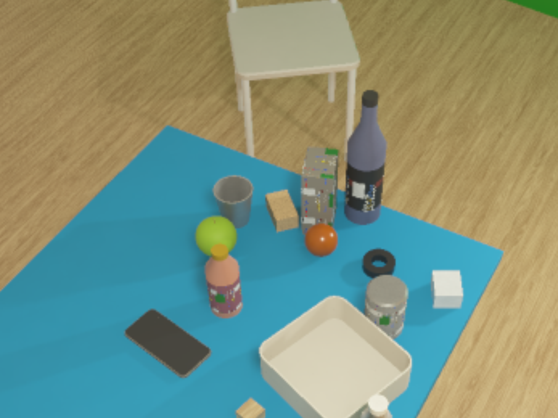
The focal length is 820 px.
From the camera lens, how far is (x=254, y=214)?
1738mm

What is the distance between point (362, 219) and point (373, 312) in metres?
0.299

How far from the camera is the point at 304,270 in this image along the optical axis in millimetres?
1624

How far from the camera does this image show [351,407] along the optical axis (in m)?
1.397

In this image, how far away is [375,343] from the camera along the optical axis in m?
1.470

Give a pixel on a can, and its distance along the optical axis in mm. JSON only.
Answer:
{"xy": [386, 304], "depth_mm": 1421}

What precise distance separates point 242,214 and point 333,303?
0.973 feet

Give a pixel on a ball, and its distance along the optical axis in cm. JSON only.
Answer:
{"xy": [320, 240], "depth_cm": 160.3}

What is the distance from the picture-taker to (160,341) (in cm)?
150.3

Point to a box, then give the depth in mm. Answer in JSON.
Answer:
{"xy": [319, 187], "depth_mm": 1592}

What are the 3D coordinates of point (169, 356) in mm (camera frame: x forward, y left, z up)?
(1479, 199, -268)

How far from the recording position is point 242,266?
64.49 inches

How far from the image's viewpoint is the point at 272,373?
139.9 centimetres

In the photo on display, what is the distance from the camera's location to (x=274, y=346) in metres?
1.452

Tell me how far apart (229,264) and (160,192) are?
39.1cm

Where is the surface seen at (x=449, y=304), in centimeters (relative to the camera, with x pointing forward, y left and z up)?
(154.3, -32.3, -18.2)
